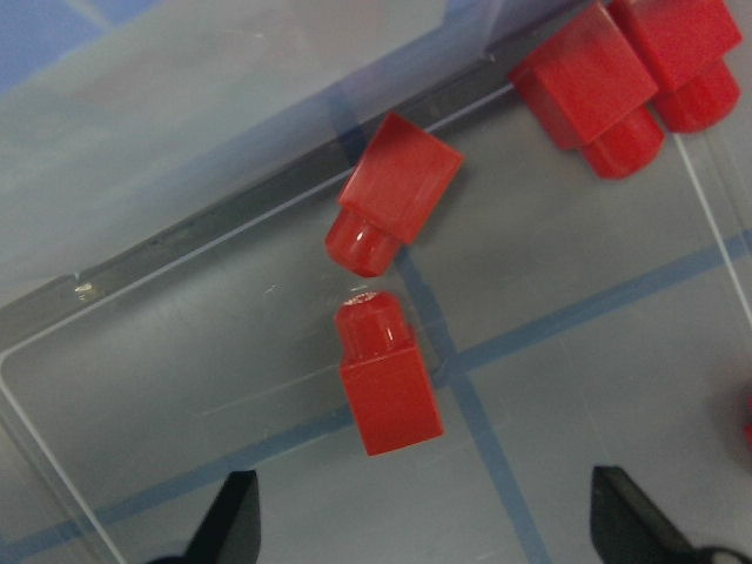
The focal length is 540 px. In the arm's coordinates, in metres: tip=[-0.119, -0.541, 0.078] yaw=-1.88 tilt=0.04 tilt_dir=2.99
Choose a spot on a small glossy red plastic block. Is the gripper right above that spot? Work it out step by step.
Small glossy red plastic block: pixel (388, 383)
Spot straight below the gripper: (412, 420)
Offset right in the image ≈ -0.009 m
Offset up in the image ≈ 0.014 m
Image right, in the arm's axes = (cos(yaw), sin(yaw)) = (cos(-1.88), sin(-1.88)) = (-0.304, -0.953)
Image up, in the arm's axes = (-sin(yaw), cos(yaw)) = (0.953, -0.304)
Move = offset right * image right + offset up * image up = -0.009 * (-0.304, -0.953) + 0.014 * (0.953, -0.304) = (0.016, 0.004) m
New position = tip + move = (-0.119, -0.541) + (0.016, 0.004) = (-0.103, -0.537) m
Length of the move = sqrt(0.016^2 + 0.004^2) = 0.016 m
Lined up (within 0.02 m)? 0.016 < 0.02, so yes
